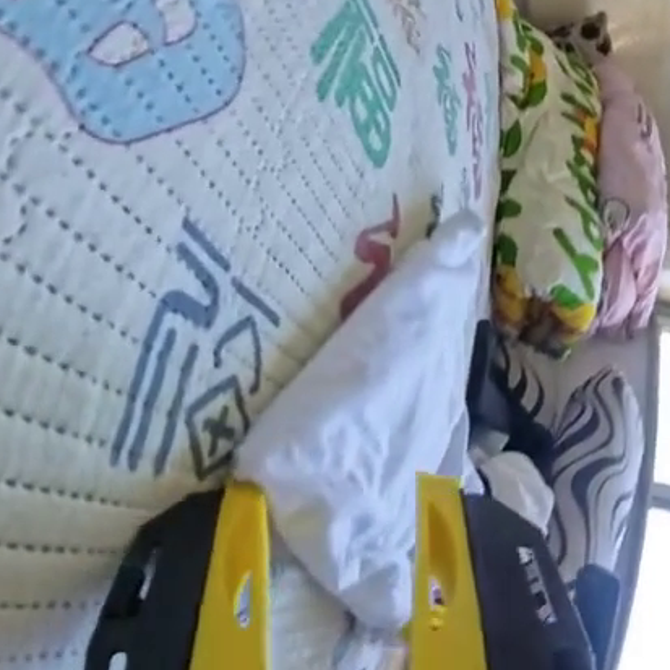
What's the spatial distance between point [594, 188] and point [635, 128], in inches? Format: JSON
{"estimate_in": 12.3}
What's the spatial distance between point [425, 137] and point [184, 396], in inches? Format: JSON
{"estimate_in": 11.0}
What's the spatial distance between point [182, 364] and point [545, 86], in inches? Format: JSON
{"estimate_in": 47.7}
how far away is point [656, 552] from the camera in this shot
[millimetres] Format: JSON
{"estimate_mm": 1157}
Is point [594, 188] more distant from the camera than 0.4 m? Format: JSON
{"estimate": true}
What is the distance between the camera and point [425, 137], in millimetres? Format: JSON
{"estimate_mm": 320}
